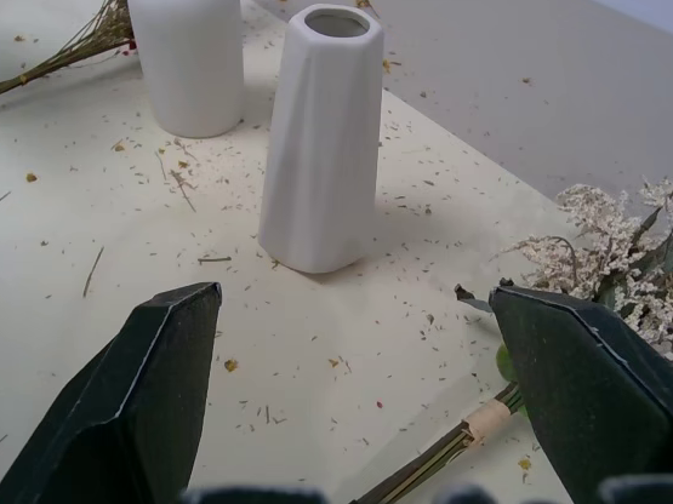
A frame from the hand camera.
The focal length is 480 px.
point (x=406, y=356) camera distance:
27.4 cm
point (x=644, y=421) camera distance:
6.3 cm
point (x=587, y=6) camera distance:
65.3 cm
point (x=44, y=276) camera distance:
27.4 cm
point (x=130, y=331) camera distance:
7.1 cm
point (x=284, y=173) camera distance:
25.2 cm
